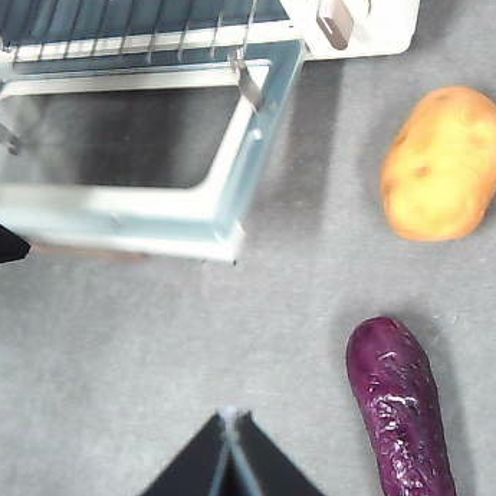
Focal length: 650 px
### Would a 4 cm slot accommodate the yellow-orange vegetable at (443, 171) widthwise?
No.

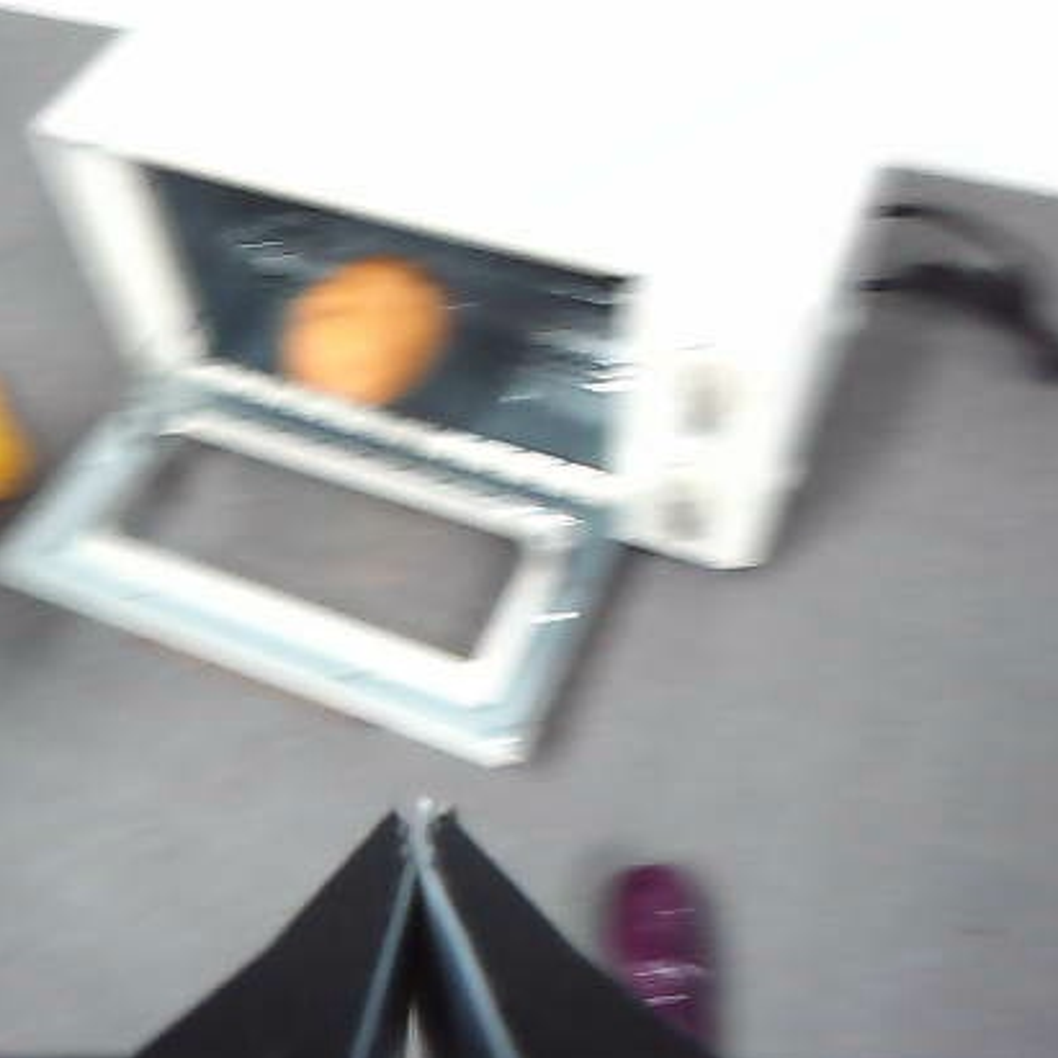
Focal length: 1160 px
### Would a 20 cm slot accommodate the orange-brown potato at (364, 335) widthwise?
Yes.

